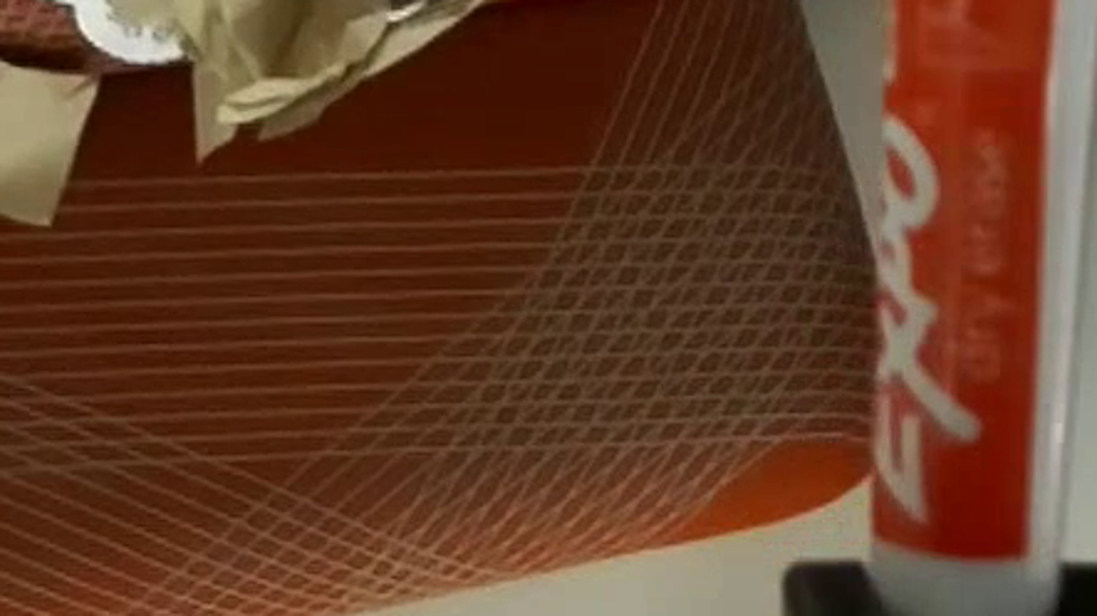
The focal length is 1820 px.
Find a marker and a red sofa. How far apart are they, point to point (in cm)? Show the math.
Marker: at (989, 164), depth: about 14.6 cm
Red sofa: at (8, 384), depth: about 110.2 cm
Difference across the image: about 40.2 cm
Depth difference = 110.2 - 14.6 = 95.6 cm
Total distance = sqrt(difference across the image^2 + depth difference^2) = sqrt(40.2^2 + 95.6^2) = 103.7 cm
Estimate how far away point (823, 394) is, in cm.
116.2
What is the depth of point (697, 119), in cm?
117.8
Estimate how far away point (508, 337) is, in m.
1.14
